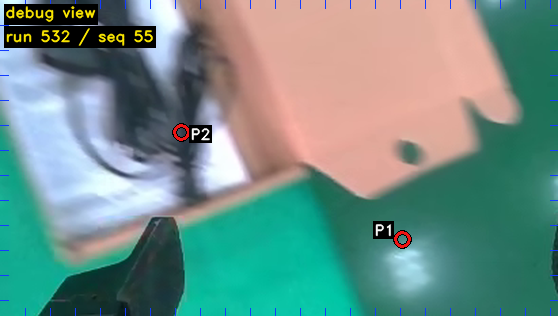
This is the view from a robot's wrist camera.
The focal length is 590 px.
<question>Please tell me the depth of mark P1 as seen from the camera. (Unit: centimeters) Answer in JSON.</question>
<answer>{"estimate_cm": 54.6}</answer>
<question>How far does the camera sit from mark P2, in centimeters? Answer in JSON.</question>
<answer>{"estimate_cm": 47.5}</answer>
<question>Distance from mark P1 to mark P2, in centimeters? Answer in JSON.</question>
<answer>{"estimate_cm": 22.6}</answer>
